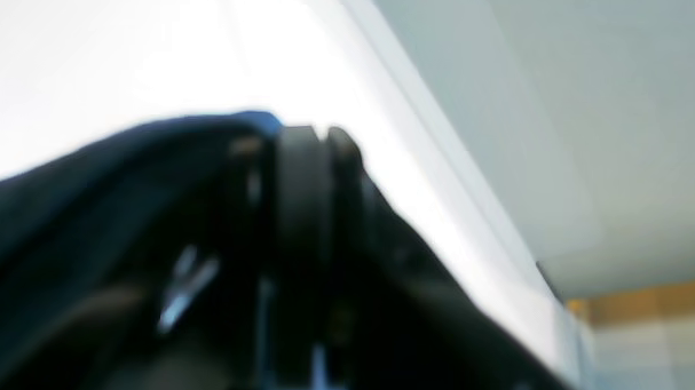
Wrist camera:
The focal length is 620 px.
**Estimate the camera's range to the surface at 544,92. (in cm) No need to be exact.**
72 centimetres

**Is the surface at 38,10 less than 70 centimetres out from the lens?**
yes

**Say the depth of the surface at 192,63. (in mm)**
396 millimetres

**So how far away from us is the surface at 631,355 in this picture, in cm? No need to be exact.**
99 centimetres

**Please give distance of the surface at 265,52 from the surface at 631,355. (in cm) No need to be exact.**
79 centimetres

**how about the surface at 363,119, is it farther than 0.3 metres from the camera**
yes

